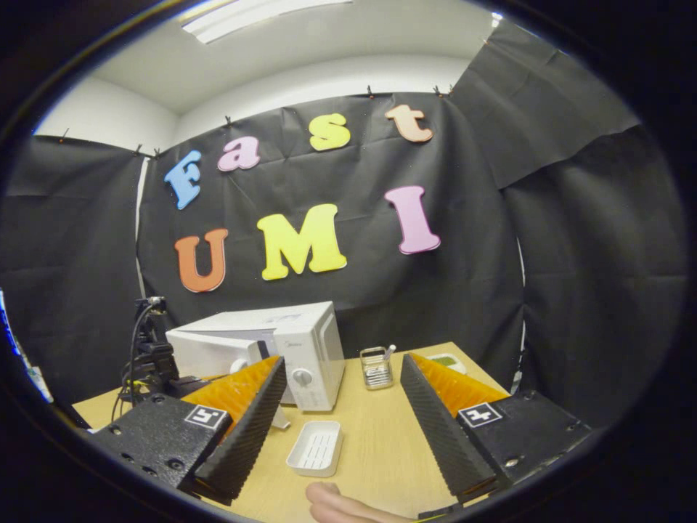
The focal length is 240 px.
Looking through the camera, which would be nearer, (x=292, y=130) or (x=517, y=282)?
(x=517, y=282)

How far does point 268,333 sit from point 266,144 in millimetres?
1019

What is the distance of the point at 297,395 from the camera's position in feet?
1.42

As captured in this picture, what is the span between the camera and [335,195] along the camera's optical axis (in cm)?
94.4

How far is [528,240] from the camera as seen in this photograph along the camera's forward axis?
695 mm

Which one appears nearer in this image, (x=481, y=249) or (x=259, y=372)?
(x=259, y=372)

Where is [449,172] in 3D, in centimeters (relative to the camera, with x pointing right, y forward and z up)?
(44.7, 88.2, 43.9)

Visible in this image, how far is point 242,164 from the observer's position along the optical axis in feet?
3.17

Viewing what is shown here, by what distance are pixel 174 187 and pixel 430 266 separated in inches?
51.78

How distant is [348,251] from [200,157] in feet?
3.23

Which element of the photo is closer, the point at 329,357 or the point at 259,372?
the point at 259,372

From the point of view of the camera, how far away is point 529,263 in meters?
0.71

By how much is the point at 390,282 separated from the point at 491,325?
49.3cm

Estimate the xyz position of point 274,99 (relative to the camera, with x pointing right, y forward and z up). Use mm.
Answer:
(-442, 1068, 1166)

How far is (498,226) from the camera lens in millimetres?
813

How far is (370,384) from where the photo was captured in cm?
54.8

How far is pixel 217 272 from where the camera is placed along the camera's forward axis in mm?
917
